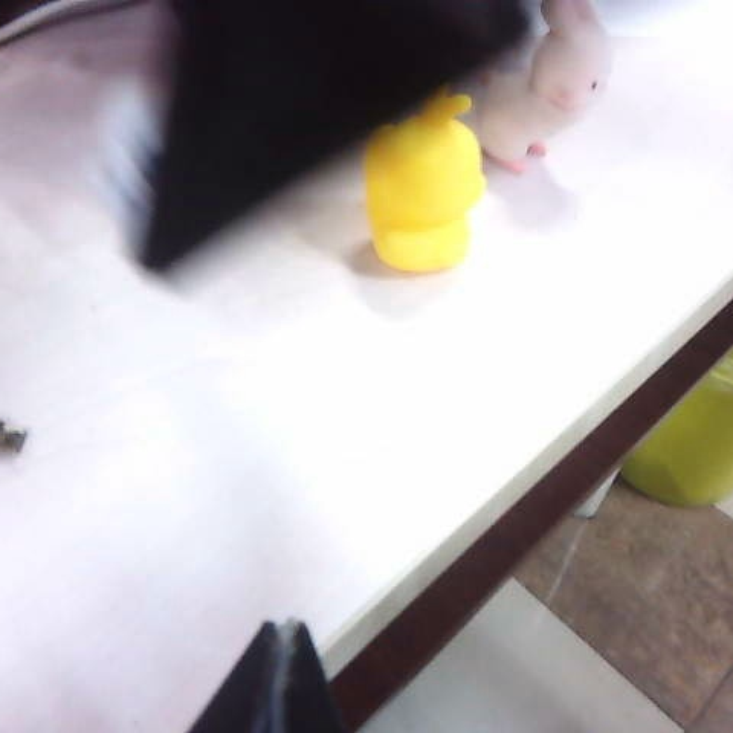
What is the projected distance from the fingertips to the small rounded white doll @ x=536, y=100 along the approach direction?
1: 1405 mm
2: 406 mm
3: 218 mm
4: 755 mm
3
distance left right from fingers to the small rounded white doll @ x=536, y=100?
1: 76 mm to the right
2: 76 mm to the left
1
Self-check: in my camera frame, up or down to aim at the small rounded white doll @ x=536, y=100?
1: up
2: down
1
